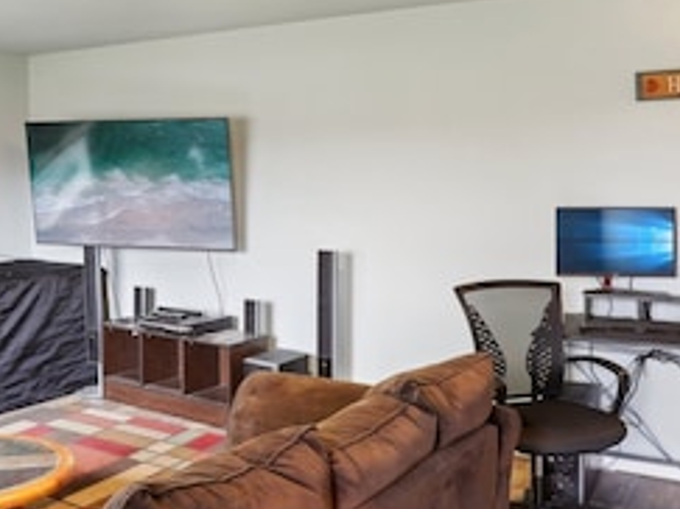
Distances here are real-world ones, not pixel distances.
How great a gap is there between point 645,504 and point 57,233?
3.86 m

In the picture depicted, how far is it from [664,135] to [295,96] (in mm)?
2079

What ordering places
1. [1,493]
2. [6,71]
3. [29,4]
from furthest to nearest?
1. [6,71]
2. [29,4]
3. [1,493]

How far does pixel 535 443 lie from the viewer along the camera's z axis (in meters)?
3.07

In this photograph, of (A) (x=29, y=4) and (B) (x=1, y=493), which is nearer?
(B) (x=1, y=493)

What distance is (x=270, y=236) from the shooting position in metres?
5.15

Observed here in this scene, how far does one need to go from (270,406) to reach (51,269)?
2939 millimetres

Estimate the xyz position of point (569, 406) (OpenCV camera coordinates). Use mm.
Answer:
(888, 586, 3420)

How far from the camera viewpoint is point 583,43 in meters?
4.09

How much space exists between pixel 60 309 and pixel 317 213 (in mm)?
1861

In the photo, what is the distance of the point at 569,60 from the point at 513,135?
1.52ft

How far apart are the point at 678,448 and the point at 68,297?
3.67 meters

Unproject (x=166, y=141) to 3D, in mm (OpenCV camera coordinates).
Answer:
(-1113, -728, 5042)

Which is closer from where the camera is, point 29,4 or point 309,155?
point 29,4

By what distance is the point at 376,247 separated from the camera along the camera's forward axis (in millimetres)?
4761

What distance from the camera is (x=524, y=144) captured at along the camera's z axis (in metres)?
4.27

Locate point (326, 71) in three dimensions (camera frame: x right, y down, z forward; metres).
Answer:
(-0.10, -1.11, 4.81)

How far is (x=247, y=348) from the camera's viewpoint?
489 cm

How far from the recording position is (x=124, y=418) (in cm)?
488

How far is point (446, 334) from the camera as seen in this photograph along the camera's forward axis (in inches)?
181

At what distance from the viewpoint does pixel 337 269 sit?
15.8 feet

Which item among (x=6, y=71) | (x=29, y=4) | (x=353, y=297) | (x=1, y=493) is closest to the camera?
(x=1, y=493)
